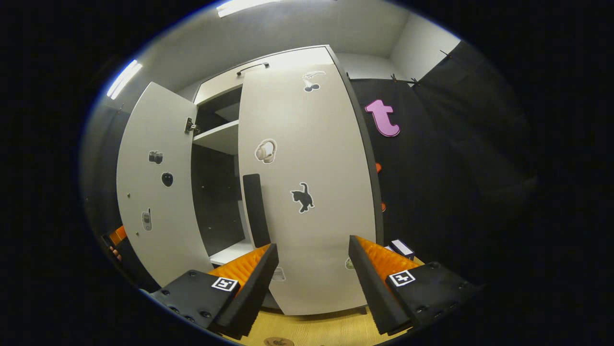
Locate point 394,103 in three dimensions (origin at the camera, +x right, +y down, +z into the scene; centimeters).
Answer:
(56.3, -54.3, 77.7)

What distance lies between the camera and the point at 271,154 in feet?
0.994

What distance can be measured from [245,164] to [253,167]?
20 mm

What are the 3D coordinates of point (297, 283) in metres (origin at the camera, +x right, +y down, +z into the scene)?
(-0.024, 0.283, 0.277)

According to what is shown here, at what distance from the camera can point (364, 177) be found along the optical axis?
0.284m

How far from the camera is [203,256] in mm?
378

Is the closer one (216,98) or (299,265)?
(299,265)

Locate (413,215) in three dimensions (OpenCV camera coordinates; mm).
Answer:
(636, 264, 739)

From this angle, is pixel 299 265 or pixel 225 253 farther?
pixel 225 253

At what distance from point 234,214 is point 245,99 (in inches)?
22.22

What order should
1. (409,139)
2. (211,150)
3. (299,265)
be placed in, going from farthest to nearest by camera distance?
(409,139), (211,150), (299,265)

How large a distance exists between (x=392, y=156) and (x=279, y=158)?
2.331 feet

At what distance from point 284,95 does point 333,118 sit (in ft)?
0.454

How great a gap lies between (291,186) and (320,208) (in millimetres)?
72

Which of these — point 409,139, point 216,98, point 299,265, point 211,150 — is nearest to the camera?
point 299,265

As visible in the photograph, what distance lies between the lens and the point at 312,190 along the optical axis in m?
0.289

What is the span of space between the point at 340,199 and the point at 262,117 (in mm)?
262

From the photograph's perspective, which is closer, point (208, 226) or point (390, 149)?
point (208, 226)

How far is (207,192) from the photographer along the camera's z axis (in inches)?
19.48

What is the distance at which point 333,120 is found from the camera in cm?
29.8

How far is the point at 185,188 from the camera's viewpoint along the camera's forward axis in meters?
0.380

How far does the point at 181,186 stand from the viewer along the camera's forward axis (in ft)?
1.198

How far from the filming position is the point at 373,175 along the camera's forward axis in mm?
285
